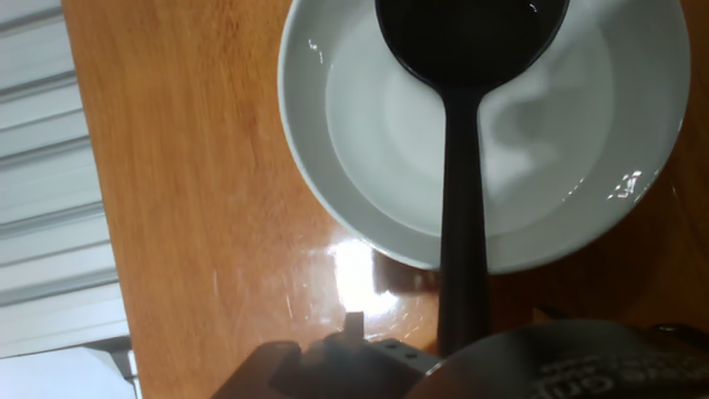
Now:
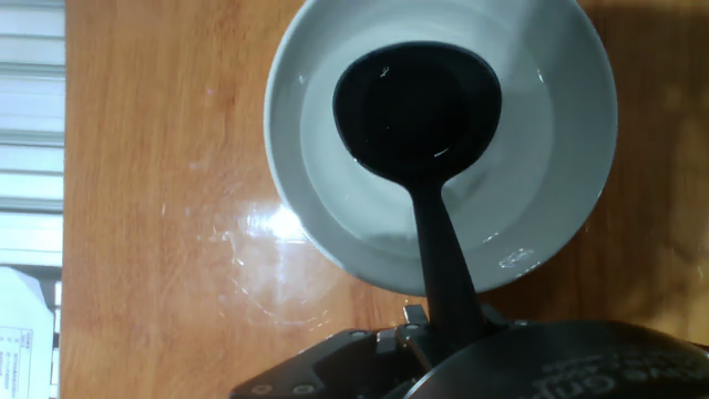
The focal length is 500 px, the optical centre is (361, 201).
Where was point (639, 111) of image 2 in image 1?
out of view
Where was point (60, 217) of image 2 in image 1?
[117, 285]
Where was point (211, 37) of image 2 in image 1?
[217, 65]
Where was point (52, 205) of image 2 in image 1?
[109, 275]
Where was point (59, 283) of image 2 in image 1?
[131, 351]
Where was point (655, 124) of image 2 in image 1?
out of view
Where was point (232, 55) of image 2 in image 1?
[242, 77]
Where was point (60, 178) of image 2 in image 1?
[109, 246]
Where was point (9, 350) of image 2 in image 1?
out of view
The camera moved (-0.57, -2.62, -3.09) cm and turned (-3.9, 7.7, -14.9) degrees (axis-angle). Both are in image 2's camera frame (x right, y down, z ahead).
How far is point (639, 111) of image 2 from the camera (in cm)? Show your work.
Match in image 1: out of view, so can't triangulate
Estimated depth ≈ 33.7 cm
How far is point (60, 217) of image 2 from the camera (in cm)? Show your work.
Match in image 1: (117, 285)
Lens distortion: small
Corrected for the turn = (117, 285) rotated by (3.9, -7.7, 14.9) degrees = (19, 177)
Parallax in x = 19 - 60 = -41 px
Pixels from centre = 19 - 361 = -342 px
Depth = (focal length × move right - pixels from centre × move ahead) / parallax = (500 × (-0.57) - (-342) × (-3.09)) / (-41) = (-285 - 1056.78) / (-41) = -1341.78 / (-41) = 32.7 cm
